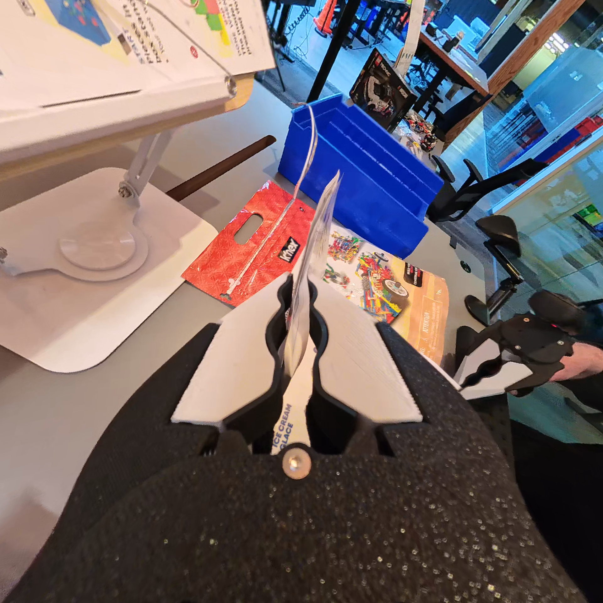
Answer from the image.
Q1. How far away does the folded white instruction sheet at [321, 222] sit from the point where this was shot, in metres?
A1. 0.152 metres

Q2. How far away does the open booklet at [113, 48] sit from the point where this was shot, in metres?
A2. 0.145 metres

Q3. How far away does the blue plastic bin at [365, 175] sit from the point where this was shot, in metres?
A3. 0.389 metres

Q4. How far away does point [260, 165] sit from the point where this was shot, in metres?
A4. 0.456 metres

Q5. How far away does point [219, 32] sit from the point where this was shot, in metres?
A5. 0.204 metres

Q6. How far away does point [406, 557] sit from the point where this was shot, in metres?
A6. 0.040 metres

